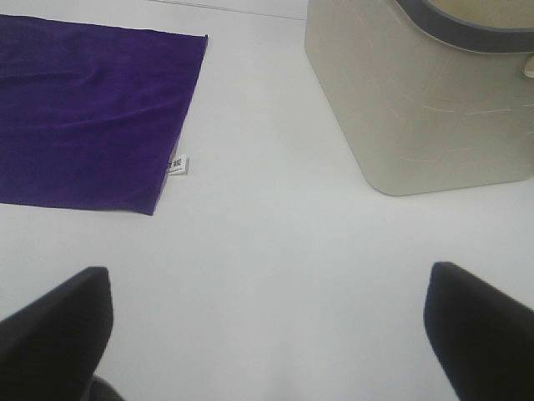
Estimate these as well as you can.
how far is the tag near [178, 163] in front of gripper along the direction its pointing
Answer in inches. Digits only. 12.5
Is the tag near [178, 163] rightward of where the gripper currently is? nope
